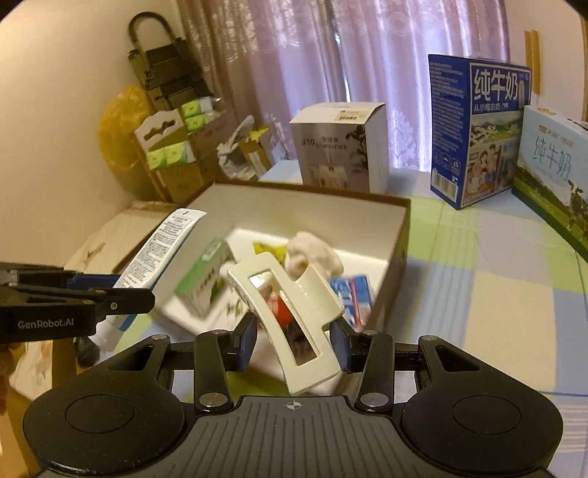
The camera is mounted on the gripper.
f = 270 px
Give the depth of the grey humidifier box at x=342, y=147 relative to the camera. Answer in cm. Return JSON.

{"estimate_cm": 37.6}

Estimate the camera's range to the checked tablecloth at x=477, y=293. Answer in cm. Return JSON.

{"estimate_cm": 29.8}

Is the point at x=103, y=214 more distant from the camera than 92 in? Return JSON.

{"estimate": false}

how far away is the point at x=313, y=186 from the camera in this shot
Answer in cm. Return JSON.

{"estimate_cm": 34.4}

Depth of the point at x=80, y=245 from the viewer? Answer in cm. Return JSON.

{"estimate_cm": 115.3}

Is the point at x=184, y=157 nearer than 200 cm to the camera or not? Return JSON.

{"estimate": true}

